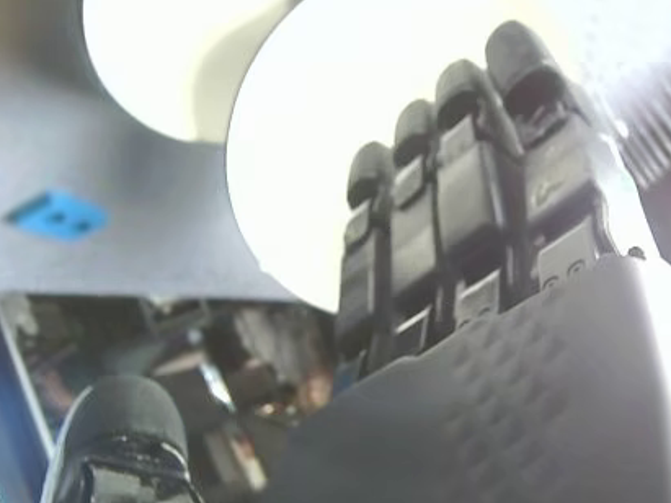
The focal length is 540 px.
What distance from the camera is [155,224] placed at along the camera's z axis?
0.371 meters

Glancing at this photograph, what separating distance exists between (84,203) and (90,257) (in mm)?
75

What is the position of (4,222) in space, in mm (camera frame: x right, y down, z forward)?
(-168, -14, 294)

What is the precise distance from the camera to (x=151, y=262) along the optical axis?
42.2 cm

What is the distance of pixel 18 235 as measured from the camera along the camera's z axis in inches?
12.28

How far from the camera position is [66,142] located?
25.9cm

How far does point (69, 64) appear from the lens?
22.0cm

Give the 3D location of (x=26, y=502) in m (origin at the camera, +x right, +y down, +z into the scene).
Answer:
(-0.280, 0.229, 0.513)

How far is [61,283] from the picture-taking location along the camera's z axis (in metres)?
0.387

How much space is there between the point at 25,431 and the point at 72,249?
0.305 m

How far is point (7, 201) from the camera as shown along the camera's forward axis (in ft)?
0.919

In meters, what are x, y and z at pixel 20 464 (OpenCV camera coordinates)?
(-0.293, 0.200, 0.529)

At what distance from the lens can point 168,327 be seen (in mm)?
1583

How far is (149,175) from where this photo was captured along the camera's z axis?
31.2 cm
